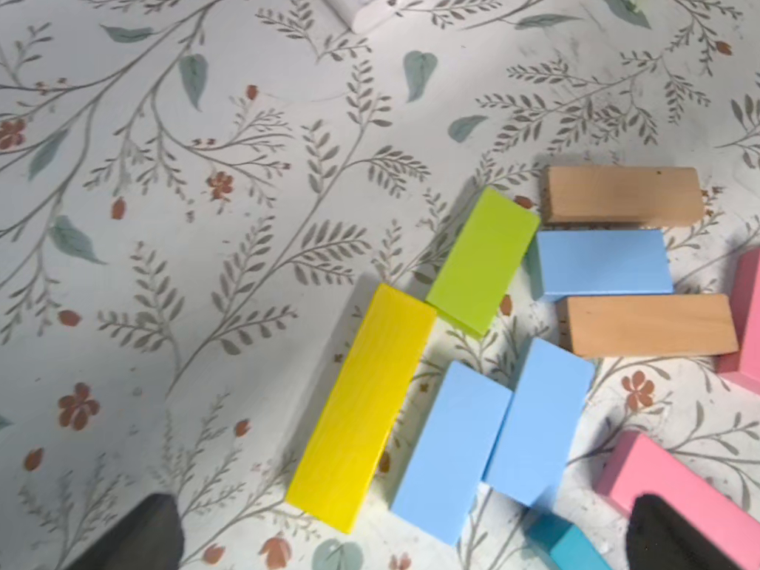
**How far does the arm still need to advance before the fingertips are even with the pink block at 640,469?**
7.9cm.

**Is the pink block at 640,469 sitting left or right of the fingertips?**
Right.

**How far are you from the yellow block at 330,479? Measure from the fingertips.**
11.0cm.

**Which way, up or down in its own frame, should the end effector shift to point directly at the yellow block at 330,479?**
Down.

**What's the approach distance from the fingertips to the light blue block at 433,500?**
6.7cm.

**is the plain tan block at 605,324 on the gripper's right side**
Yes.

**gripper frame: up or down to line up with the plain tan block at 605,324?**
Down.

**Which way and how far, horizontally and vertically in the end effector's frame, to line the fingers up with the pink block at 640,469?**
Right by 9.8cm, then down by 8.4cm.

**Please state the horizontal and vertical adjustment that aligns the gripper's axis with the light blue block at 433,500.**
Right by 1.3cm, then down by 8.6cm.

